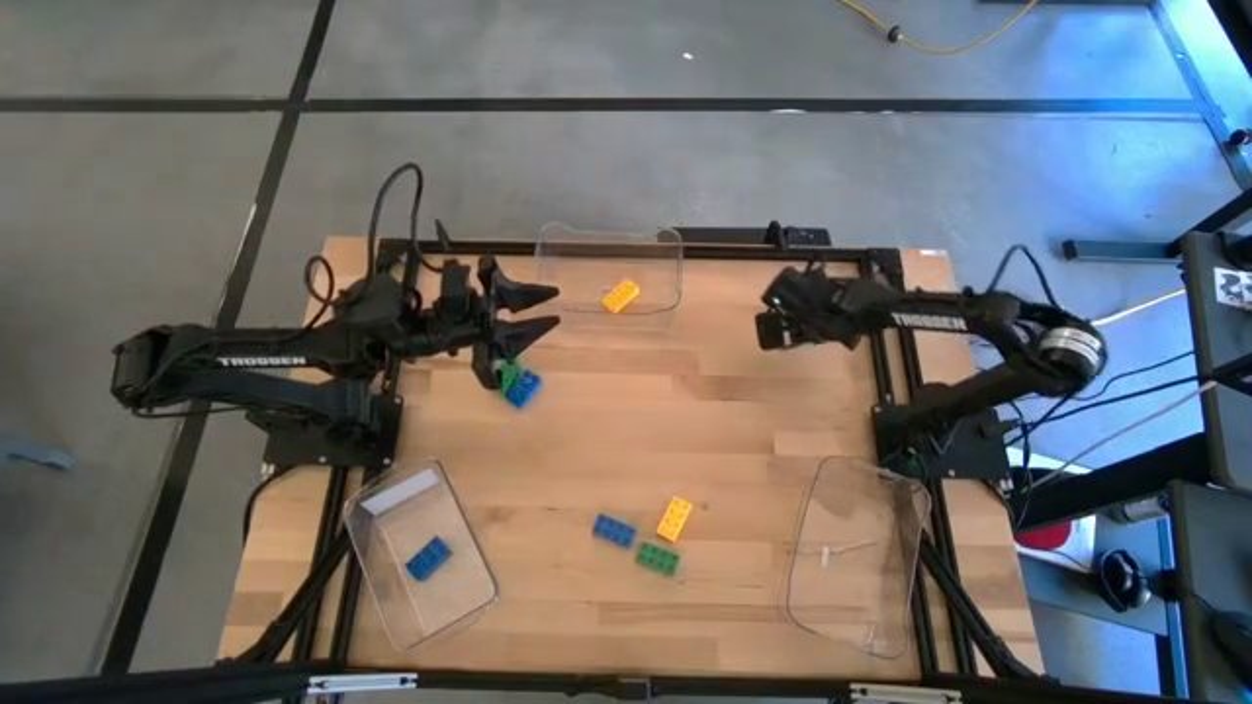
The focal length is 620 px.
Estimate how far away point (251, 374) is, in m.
0.825
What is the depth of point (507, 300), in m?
0.779
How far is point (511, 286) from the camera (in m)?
0.763
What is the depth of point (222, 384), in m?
0.791
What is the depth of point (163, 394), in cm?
71.6
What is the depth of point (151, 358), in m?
0.728
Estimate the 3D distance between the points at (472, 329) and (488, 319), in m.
0.027
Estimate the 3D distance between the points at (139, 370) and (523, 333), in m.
0.443
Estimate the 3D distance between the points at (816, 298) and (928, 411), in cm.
23.1
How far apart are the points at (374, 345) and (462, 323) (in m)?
0.108
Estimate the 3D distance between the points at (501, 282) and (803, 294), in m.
0.429
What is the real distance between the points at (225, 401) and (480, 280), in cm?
37.4
